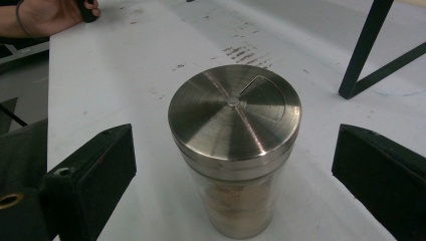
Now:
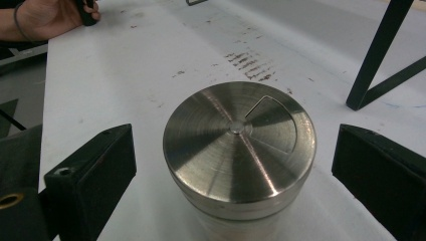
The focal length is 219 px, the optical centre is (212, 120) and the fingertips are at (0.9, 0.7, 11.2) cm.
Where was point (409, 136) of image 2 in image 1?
[397, 121]
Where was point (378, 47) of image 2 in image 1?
[365, 40]
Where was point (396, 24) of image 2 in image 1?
[379, 20]
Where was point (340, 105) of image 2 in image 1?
[332, 95]
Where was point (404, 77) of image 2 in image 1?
[394, 68]
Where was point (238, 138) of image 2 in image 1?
[234, 110]
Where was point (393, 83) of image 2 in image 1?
[383, 74]
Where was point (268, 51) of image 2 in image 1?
[265, 45]
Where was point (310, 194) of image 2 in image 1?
[303, 175]
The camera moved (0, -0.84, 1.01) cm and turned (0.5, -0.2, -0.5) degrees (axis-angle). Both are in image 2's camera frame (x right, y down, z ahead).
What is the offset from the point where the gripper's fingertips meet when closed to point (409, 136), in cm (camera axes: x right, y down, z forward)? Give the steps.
Match in image 1: (397, 121)
Lens distortion: small, but the point shifts too little to triangulate reliably
Depth by eye ≈ 17.3 cm
Right of the camera = (x − centre x) × depth ÷ focal length = (409 − 212) × 17.3 ÷ 219 = 15.6 cm
Down from the camera = (y − centre y) × depth ÷ focal length = (136 − 120) × 17.3 ÷ 219 = 1.3 cm
From the fingertips = (right, down, depth) − fingertips = (15.6, 1.3, 17.3) − (0.9, 0.7, 11.2) = (14.7, 0.6, 6.1) cm
Would closing now pinch that exact spot? no
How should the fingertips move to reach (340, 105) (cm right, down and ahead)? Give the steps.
Match in image 1: (332, 95)
Lens distortion: small
Without the rotation = (332, 95) rotated by (-0.5, 0.2, 0.5) degrees = (333, 98)
Disparity in x = 333 − 340 = -7 px, too small to triangulate
Depth by eye ≈ 20.3 cm
Right of the camera = (x − centre x) × depth ÷ focal length = (340 − 212) × 20.3 ÷ 219 = 11.9 cm
Down from the camera = (y − centre y) × depth ÷ focal length = (105 − 120) × 20.3 ÷ 219 = -1.4 cm
From the fingertips = (right, down, depth) − fingertips = (11.9, -1.4, 20.3) − (0.9, 0.7, 11.2) = (11.0, -2.1, 9.1) cm
Would closing now pinch that exact spot? no
